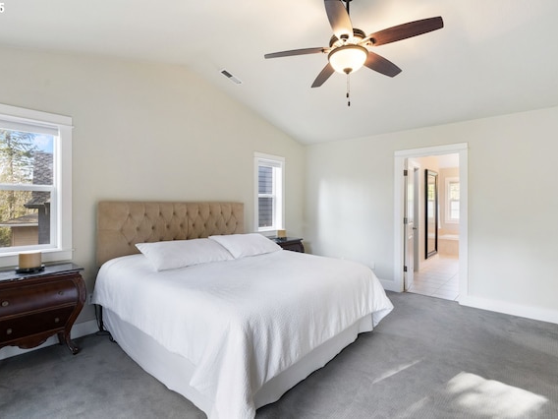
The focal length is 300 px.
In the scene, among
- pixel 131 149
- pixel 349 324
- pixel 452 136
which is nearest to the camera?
pixel 349 324

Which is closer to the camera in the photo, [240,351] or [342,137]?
[240,351]

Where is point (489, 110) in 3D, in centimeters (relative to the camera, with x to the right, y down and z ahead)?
(265, -124, 377)

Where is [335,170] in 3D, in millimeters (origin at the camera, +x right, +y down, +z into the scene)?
(1020, -703, 5386)

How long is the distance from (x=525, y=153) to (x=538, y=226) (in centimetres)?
90

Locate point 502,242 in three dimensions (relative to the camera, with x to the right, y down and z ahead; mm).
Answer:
(2865, 423, 3849)

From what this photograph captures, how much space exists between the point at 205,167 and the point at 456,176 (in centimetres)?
751

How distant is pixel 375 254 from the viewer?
4.92 metres

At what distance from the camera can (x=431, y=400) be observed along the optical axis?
82.1 inches

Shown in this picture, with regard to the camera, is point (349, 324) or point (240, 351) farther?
point (349, 324)

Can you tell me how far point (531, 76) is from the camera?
310 centimetres

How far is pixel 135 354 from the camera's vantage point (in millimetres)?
2549

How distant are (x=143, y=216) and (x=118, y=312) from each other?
3.92ft

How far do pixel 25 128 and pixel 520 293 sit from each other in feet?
19.0

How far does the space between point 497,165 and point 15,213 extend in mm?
5458

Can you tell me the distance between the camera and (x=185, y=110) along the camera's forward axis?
12.9 ft

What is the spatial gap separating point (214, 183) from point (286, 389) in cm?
294

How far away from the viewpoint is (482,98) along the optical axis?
3.57m

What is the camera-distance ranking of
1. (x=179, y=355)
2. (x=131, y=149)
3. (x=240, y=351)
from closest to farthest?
1. (x=240, y=351)
2. (x=179, y=355)
3. (x=131, y=149)

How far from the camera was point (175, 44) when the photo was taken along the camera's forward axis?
3.11 m

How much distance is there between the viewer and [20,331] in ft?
7.72

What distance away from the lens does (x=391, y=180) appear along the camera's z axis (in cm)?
473

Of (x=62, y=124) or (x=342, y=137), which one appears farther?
(x=342, y=137)
